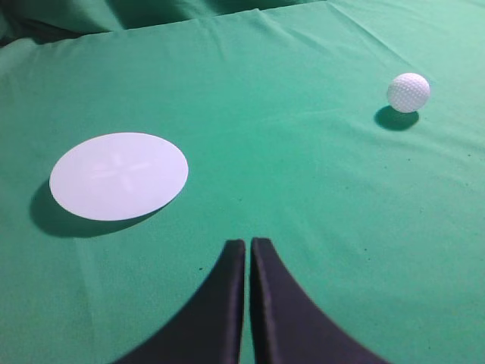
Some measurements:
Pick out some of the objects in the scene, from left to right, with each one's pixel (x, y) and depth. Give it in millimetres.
1. white plate: [120, 176]; 336 mm
2. white golf ball: [408, 92]; 369 mm

